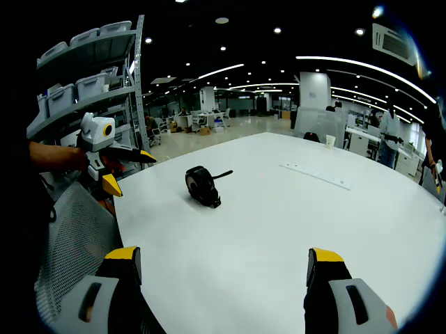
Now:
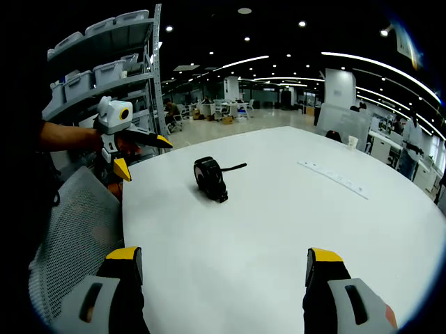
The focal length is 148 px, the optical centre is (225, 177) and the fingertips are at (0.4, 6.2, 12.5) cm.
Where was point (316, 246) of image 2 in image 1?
[316, 246]
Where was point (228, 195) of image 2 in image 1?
[221, 200]
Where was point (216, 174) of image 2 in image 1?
[208, 181]
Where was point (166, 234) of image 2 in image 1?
[161, 242]
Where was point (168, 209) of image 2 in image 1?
[164, 219]
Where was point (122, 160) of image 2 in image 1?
[111, 176]
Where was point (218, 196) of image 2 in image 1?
[212, 202]
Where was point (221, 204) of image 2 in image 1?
[215, 209]
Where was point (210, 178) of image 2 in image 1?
[203, 186]
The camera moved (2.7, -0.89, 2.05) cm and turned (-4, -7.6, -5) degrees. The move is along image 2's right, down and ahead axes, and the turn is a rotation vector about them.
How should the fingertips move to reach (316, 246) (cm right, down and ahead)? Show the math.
In image 1: (316, 246)
Lens distortion: too large to triangulate
Estimated depth: about 20.7 cm
Right of the camera: about 16.4 cm
Down from the camera: about 12.4 cm
From the fingertips = (right, down, depth) - fingertips = (16.4, 12.4, 20.7) - (0.4, 6.2, 12.5) = (16.0, 6.2, 8.2) cm
Is that point where the fingertips would close? no
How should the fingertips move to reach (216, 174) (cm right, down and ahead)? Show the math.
In image 1: (208, 181)
Lens distortion: small
With the camera's turn undone = (208, 181) rotated by (4, 7.6, 5) degrees = (228, 170)
Parallax in x = 228 - 216 = 12 px
Pixels from centre = 228 - 225 = 3 px
Depth = (focal length * move right - pixels from centre * move ahead) / parallax = (148 * 2.7 - 3 * 2.05) / 12 = (399.6 - 6.15) / 12 = 393.45 / 12 = 32.8 cm
Right of the camera: about -1.9 cm
Down from the camera: about -0.8 cm
From the fingertips = (right, down, depth) - fingertips = (-1.9, -0.8, 32.8) - (0.4, 6.2, 12.5) = (-2.3, -7.0, 20.3) cm
Is that point where the fingertips would close? no
